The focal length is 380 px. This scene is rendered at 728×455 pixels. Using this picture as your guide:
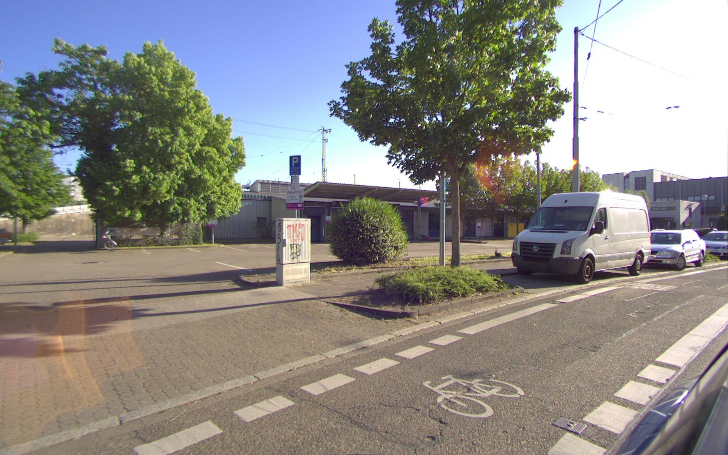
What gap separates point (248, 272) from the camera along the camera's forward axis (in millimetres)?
10118

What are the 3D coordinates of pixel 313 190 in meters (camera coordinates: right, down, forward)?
(-4.22, -2.85, 34.34)

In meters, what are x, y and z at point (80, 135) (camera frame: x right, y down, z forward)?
(-18.66, -5.64, 25.26)

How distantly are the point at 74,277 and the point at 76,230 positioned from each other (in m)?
55.9

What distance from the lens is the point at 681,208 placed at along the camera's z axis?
7069 centimetres

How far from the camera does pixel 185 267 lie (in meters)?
13.0

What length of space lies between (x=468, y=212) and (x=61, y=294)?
38159mm

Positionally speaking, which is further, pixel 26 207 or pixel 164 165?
pixel 26 207

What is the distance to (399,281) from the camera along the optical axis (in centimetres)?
741

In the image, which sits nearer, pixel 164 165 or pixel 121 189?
pixel 121 189

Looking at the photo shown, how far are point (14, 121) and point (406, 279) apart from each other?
79.8 feet

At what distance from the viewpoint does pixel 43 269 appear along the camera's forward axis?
1230 centimetres

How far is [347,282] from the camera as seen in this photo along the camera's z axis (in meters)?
8.99

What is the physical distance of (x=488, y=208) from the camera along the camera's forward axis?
43.0m

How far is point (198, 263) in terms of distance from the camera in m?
14.4

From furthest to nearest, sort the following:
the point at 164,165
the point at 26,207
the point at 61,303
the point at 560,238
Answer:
the point at 26,207, the point at 164,165, the point at 560,238, the point at 61,303

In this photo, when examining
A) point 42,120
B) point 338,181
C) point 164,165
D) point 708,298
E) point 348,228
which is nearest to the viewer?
point 708,298

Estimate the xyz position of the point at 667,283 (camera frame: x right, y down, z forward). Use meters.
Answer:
(7.96, 1.51, 9.72)

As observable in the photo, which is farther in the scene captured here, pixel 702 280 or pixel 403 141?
pixel 702 280

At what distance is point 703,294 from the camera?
321 inches

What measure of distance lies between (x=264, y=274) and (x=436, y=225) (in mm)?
36903

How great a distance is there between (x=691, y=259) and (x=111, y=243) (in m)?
27.9

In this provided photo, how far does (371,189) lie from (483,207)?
13833mm
